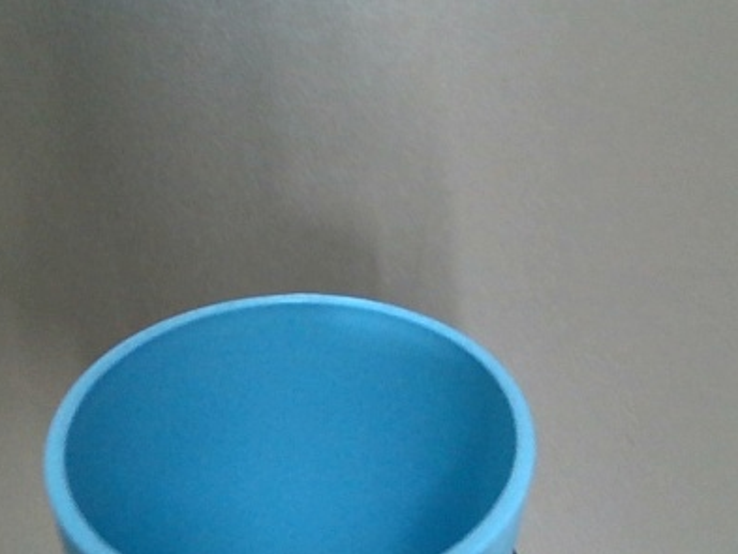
- Compute the depth of the cup at 293,521 in camera coordinates. I need it in cm.
= 16
- Compute the depth of the point at 412,404 in camera coordinates. I need it in cm.
= 15
- Compute the depth of the point at 415,215 in camera coordinates. I need it in cm.
= 20
- Compute the depth of the point at 697,34 in camera coordinates. I need it in cm.
= 20
- Compute the depth of the point at 665,333 in camera coordinates. I need it in cm.
= 21
